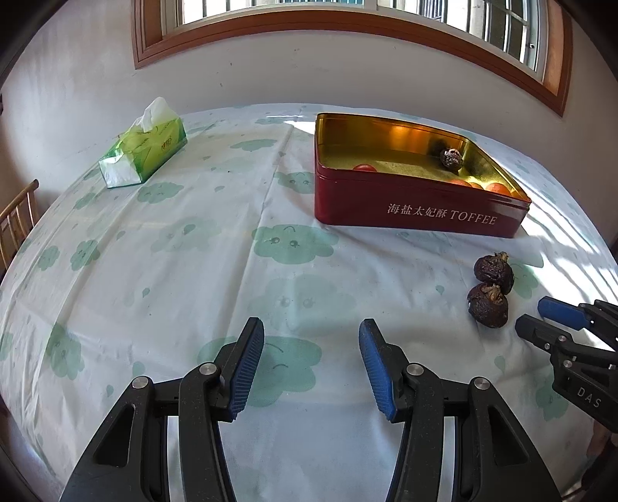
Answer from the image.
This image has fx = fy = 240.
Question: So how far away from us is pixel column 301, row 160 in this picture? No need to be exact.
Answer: 28cm

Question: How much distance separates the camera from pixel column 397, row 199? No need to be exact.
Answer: 18cm

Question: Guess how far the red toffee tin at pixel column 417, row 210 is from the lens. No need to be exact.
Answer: 18cm

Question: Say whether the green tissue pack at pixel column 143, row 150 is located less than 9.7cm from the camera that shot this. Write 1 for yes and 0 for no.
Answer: 0

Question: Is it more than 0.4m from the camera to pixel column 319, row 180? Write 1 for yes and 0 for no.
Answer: 0

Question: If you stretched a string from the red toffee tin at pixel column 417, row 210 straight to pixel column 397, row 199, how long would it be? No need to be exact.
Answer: 2cm

